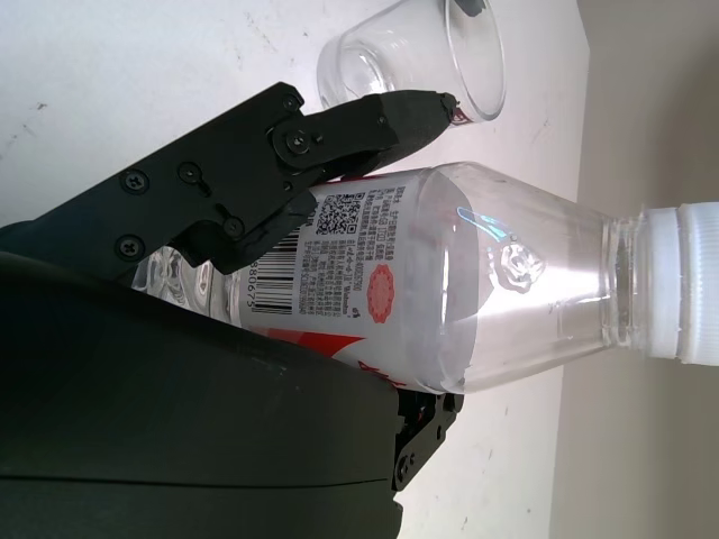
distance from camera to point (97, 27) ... 15.8 cm
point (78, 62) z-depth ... 15.3 cm
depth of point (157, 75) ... 17.6 cm
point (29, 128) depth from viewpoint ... 14.2 cm
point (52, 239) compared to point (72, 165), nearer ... point (52, 239)
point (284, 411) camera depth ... 6.8 cm
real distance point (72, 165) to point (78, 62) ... 3.6 cm
